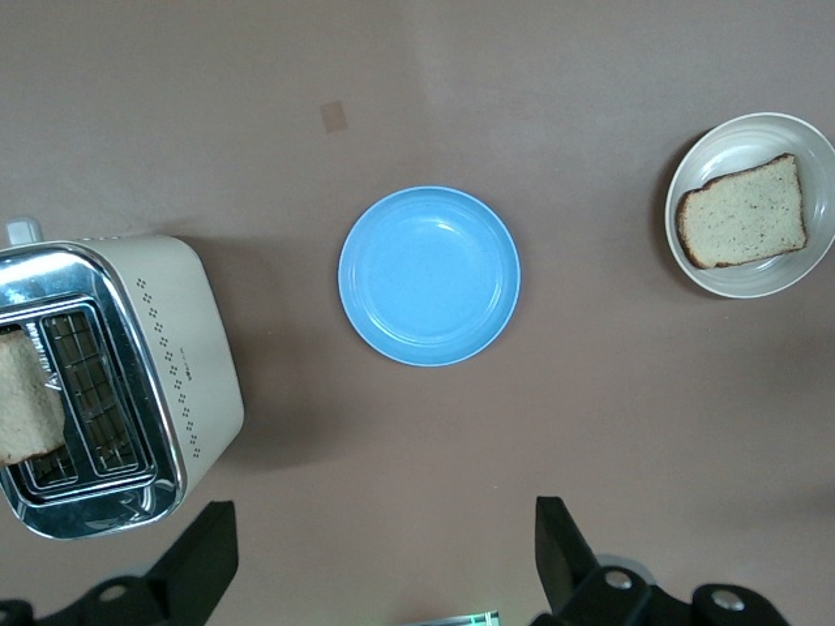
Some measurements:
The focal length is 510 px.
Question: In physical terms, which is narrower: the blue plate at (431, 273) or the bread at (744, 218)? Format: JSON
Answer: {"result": "bread"}

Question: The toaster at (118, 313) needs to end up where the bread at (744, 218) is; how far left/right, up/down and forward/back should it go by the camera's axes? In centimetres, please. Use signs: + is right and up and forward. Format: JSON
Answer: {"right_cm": 59.5, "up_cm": 10.7, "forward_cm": 16.0}

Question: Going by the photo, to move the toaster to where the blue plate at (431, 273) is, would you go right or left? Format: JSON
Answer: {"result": "right"}

